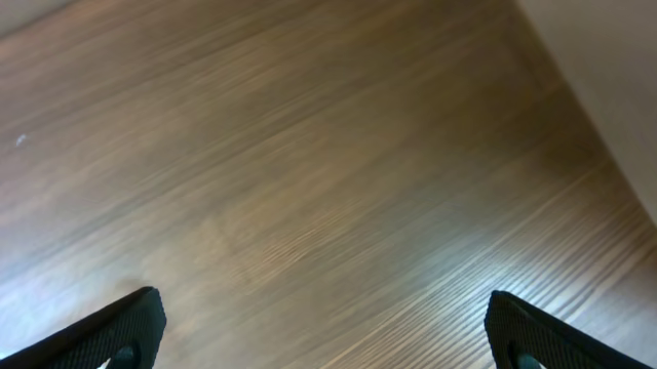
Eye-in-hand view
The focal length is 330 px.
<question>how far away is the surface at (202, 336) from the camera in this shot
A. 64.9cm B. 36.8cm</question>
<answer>B.</answer>
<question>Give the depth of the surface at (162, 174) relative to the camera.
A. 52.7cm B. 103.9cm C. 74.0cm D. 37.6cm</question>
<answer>D.</answer>
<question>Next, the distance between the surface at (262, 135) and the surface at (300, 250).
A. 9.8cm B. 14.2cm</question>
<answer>B.</answer>
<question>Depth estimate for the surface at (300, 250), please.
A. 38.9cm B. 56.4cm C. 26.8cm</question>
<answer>A.</answer>
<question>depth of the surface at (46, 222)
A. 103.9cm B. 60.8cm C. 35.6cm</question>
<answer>C.</answer>
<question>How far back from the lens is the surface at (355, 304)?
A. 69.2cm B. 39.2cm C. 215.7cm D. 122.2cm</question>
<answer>B.</answer>
